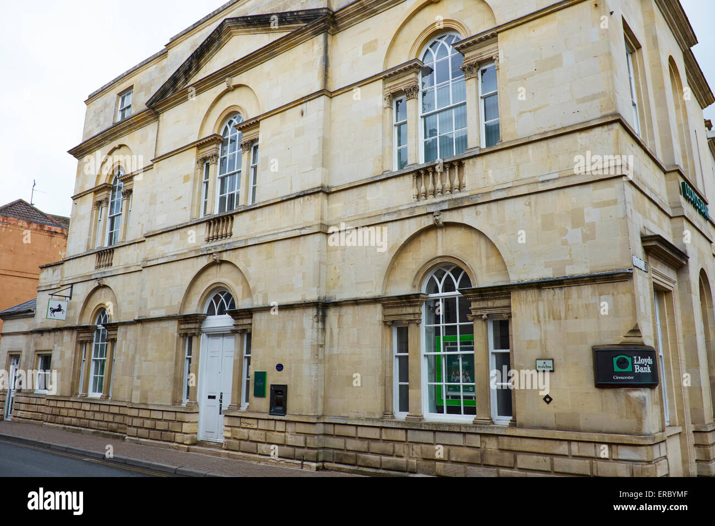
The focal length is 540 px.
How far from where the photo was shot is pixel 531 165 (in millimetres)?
10203

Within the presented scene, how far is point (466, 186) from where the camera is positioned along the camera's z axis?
11.0 m

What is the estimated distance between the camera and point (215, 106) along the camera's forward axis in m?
16.7

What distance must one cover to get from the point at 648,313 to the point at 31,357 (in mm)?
22898

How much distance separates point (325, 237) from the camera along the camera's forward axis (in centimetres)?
1305

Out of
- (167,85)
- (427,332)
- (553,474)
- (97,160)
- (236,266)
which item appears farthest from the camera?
(97,160)

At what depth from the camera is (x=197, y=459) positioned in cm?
1291

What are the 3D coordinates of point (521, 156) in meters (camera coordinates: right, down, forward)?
(3.15, -2.04, 10.38)

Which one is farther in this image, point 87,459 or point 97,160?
point 97,160

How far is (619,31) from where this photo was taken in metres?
10.4

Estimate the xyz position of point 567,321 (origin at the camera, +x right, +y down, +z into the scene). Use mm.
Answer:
(3612, 996, 9281)

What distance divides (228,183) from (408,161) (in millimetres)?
6346

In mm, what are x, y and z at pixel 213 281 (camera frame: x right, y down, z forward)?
(-4088, 537, 15305)

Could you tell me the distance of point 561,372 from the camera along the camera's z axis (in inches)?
361

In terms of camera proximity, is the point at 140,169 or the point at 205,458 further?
the point at 140,169

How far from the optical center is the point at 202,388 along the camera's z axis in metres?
15.1

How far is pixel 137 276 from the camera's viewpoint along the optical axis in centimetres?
1830

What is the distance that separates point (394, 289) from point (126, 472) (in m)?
6.84

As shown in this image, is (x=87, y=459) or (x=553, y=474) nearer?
(x=553, y=474)

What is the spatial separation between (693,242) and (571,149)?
4.83 metres

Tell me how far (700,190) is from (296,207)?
1054cm

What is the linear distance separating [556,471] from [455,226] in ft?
16.1

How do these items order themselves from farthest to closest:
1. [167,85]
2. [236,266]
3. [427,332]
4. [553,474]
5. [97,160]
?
[97,160] > [167,85] > [236,266] > [427,332] > [553,474]
